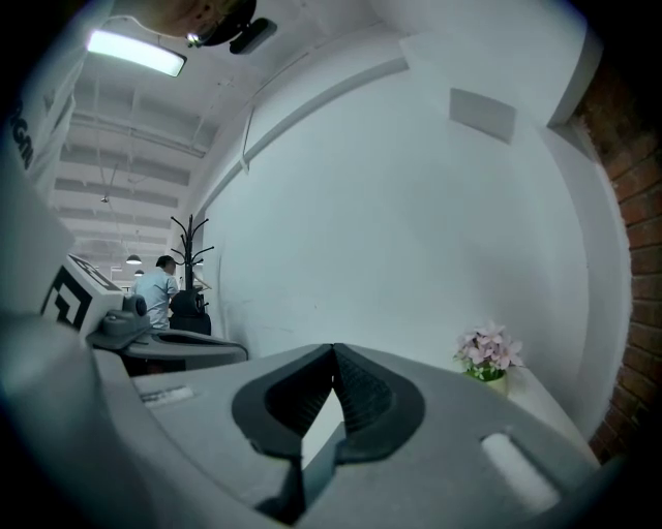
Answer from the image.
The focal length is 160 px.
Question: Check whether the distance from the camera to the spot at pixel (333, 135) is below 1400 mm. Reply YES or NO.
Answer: YES

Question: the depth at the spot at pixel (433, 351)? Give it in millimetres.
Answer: 409 mm, roughly.

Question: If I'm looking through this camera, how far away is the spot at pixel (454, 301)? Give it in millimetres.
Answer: Somewhere near 396 mm.

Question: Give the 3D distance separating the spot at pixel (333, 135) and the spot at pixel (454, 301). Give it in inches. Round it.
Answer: It's about 36 in.

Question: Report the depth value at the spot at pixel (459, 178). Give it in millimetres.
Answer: The depth is 394 mm.

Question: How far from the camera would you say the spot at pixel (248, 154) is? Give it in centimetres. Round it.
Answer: Roughly 106 cm from the viewpoint.

